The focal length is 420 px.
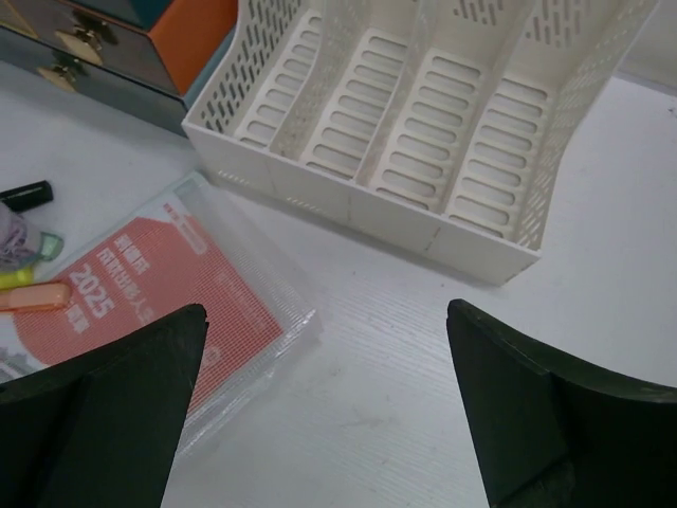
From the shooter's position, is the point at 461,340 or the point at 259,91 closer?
the point at 461,340

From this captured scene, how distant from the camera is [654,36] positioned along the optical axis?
45.8 centimetres

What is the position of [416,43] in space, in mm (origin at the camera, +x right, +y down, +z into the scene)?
(76, -215, 420)

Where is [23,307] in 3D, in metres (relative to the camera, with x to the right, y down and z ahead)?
(-0.290, 0.046, 0.379)

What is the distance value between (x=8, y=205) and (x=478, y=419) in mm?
499

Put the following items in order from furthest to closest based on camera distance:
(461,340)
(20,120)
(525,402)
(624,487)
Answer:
(20,120) → (461,340) → (525,402) → (624,487)

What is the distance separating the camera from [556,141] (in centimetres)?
39.1

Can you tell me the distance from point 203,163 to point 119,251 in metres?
0.122

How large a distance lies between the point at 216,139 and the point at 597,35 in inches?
14.61

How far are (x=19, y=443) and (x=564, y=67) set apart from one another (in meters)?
0.528

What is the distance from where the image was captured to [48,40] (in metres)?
0.393

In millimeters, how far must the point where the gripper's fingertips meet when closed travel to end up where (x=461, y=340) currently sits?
47

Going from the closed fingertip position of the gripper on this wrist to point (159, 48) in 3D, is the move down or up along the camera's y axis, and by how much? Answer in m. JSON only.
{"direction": "up", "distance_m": 0.182}

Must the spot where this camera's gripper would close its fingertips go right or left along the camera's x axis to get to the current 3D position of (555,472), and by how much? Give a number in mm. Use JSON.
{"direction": "right", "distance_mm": 44}

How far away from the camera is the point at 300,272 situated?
1.354ft

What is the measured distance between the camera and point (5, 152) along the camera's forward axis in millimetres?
455

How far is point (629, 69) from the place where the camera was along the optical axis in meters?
0.492

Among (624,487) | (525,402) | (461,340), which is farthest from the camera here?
(461,340)

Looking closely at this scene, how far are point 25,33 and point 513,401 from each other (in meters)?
0.523

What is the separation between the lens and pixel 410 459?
0.359 metres

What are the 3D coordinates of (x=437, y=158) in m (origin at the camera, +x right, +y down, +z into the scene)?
(0.104, -0.106, 0.450)

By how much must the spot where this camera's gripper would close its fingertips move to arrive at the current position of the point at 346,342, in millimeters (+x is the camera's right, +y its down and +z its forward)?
(11, 60, 242)

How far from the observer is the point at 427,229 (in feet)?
1.170

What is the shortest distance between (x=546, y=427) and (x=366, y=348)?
12.42 inches

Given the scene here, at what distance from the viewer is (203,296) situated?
1.233 ft

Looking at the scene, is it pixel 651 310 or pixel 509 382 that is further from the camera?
pixel 651 310

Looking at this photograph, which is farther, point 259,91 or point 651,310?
point 259,91
